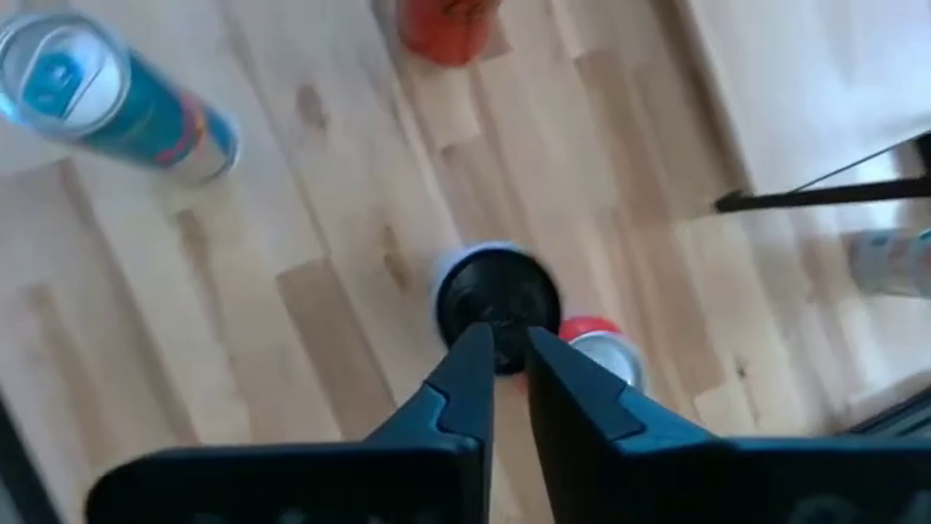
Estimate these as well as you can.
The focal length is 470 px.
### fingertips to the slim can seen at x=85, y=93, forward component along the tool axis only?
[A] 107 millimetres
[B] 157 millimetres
A

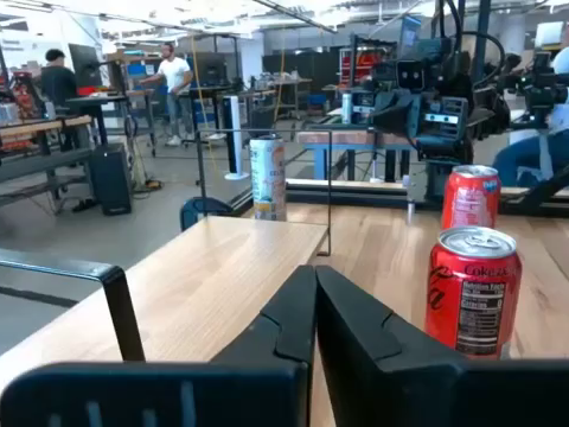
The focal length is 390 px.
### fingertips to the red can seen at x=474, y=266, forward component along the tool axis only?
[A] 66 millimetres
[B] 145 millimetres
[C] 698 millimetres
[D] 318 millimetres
B

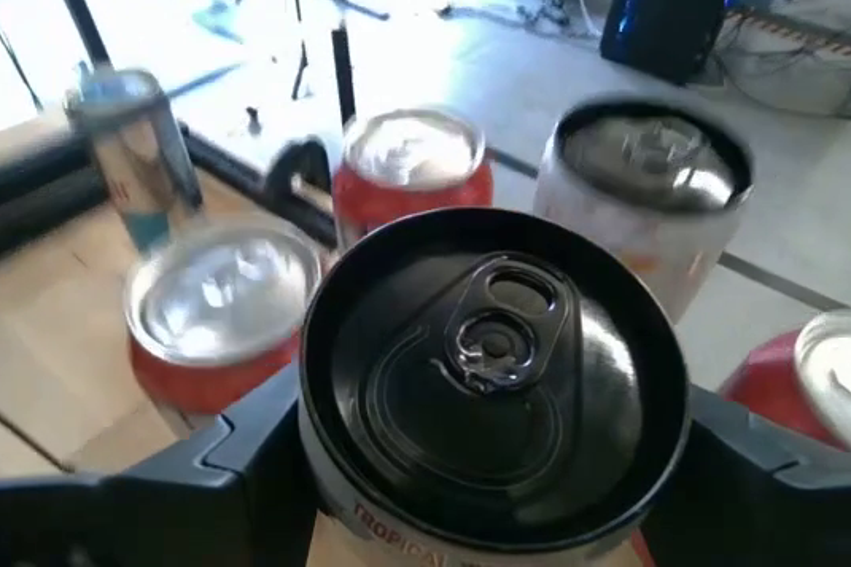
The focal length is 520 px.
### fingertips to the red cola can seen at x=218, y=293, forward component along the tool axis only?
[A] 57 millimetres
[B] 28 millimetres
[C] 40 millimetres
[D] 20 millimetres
C

